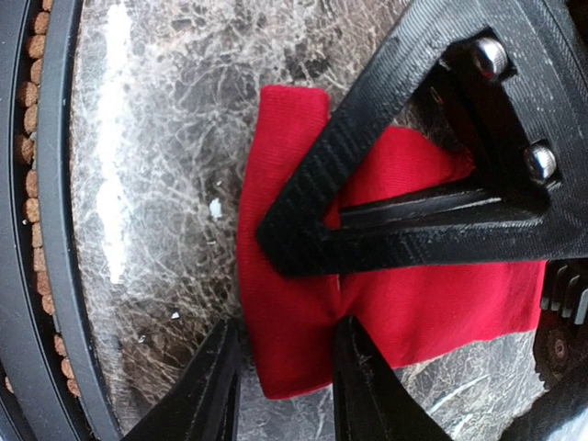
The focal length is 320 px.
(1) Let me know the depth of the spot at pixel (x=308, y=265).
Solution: 74 mm.
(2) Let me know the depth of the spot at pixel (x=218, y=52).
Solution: 79 mm.
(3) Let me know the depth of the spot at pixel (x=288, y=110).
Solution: 75 mm.
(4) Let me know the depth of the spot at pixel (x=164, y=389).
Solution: 89 mm.
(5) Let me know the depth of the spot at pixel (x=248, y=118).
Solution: 84 mm.
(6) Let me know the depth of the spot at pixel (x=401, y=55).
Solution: 47 mm.
